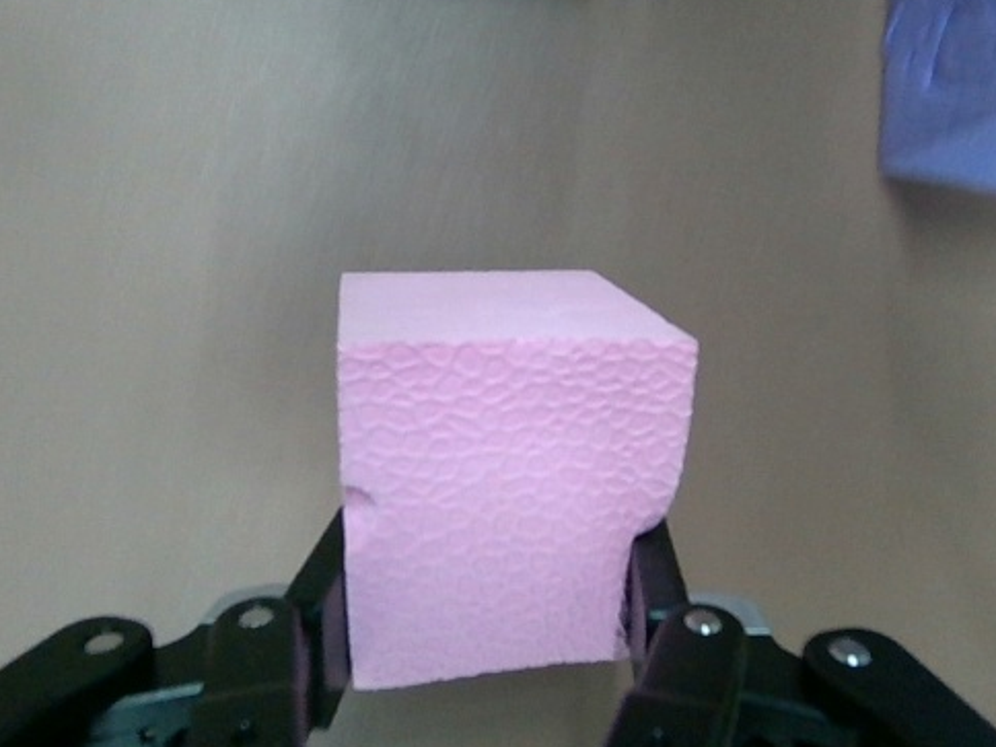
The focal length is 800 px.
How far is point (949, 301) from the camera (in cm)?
22.8
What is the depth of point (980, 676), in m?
0.22
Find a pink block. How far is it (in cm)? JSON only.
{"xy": [513, 404], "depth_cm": 12.5}
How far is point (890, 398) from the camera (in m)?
0.22
